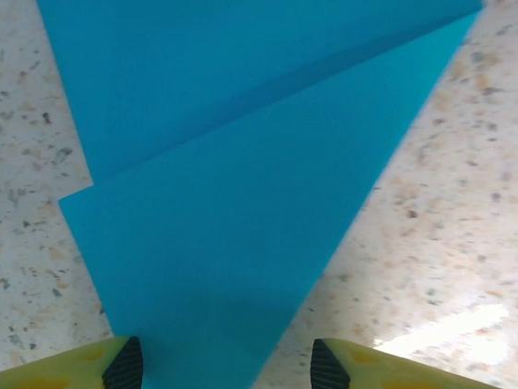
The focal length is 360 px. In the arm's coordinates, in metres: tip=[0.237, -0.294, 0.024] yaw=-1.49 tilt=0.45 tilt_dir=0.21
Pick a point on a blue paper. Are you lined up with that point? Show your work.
Blue paper: pixel (206, 242)
Where the gripper would land: (228, 338)
Offset right in the image ≈ -0.007 m
Offset up in the image ≈ 0.028 m
Image right, in the arm's axes = (cos(yaw), sin(yaw)) = (cos(-1.49), sin(-1.49)) = (0.081, -0.997)
Image up, in the arm's axes = (-sin(yaw), cos(yaw)) = (0.997, 0.081)
Move = offset right · image right + offset up · image up = -0.007 · (0.081, -0.997) + 0.028 · (0.997, 0.081) = (0.027, 0.009) m
Target = tip + move = (0.237, -0.294) + (0.027, 0.009) = (0.264, -0.285) m
Length of the move = √(0.027² + 0.009²) = 0.028 m
Lined up (within 0.02 m)? 0.028 ≥ 0.02, so no
